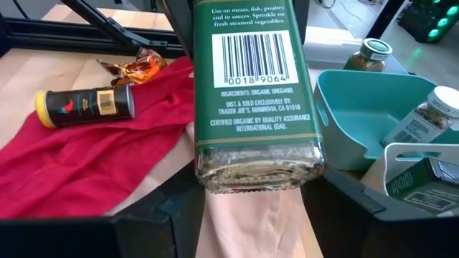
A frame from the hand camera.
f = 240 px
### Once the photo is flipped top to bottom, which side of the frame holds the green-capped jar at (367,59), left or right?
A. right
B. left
A

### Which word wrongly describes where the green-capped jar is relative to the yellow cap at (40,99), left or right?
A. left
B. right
A

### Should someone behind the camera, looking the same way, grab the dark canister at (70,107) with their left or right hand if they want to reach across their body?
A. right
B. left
A

